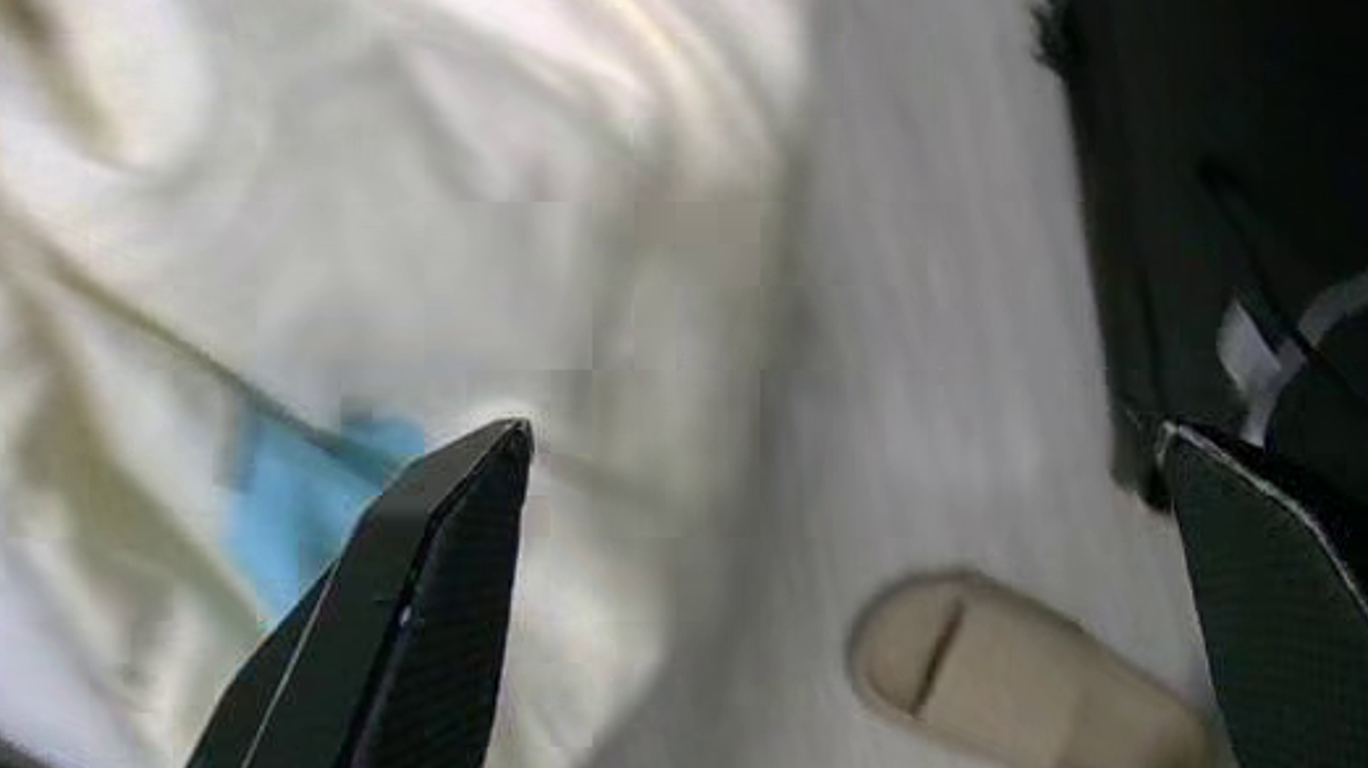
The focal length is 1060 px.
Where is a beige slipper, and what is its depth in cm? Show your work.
Location: (965, 661)
Opposite edges: (862, 615), (1201, 763)
Apparent span = √((1201 - 862)² + (763 - 615)²) = 370 px
Actual span ≈ 26.0 cm
Distance from the camera = focal length × actual span / apparent span = 1060 × 26.0 / 370 = 74.5 cm
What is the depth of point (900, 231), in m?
0.760
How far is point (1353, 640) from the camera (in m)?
0.077
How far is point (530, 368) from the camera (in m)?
0.231
